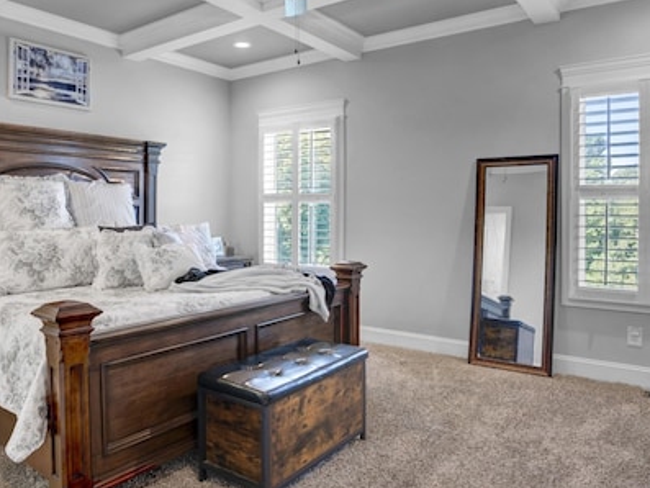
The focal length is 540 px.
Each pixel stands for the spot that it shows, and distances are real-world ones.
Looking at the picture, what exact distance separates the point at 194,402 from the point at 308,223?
9.53 feet

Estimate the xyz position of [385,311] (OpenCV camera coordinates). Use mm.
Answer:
(518, 581, 4832)

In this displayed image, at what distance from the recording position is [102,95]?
4.45m

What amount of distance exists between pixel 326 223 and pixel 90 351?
3.23m

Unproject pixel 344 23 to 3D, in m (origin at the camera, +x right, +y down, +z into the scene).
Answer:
(0.16, -1.81, 4.33)

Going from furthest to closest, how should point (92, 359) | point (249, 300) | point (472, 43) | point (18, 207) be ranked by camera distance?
point (472, 43) > point (18, 207) > point (249, 300) > point (92, 359)

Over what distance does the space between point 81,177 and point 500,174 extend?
10.7 ft

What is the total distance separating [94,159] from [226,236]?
1.79 m

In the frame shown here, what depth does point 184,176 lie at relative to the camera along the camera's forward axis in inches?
205

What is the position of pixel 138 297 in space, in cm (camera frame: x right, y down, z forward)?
(-96, 27, 276)

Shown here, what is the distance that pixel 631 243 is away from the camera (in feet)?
12.3

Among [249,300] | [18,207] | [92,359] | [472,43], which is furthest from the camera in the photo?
[472,43]

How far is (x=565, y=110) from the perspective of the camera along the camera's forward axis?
388cm

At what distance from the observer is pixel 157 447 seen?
2.35 metres

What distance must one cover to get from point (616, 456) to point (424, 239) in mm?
2185

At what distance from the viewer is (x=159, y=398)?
2.34m

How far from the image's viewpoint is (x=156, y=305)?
97.7 inches

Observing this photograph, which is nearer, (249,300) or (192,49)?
(249,300)

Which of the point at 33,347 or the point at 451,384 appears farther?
the point at 451,384

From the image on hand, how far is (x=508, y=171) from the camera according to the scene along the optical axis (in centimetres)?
416

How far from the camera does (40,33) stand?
157 inches

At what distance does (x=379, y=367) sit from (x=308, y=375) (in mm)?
1805

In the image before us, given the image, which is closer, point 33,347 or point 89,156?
point 33,347
